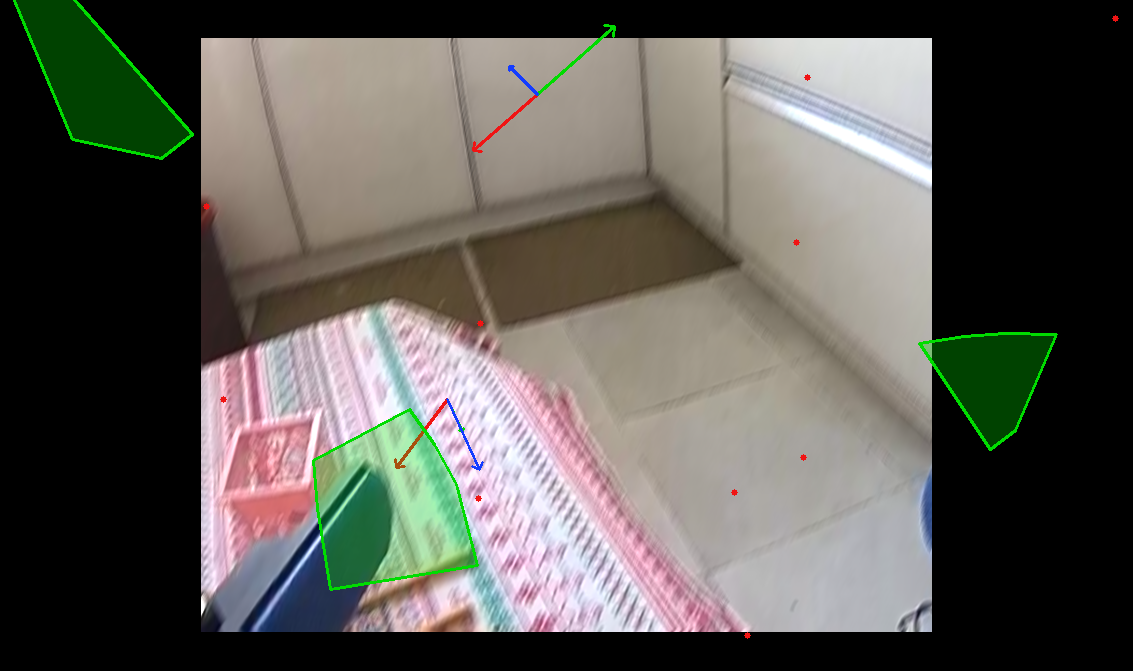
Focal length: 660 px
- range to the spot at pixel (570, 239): 1.5 m
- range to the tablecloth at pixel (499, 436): 0.6 m
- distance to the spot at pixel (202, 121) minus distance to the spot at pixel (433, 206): -0.3 m
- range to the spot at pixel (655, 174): 1.5 m
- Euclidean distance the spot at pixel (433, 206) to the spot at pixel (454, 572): 1.1 m
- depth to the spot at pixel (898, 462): 0.8 m
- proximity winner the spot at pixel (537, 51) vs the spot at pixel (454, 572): the spot at pixel (454, 572)
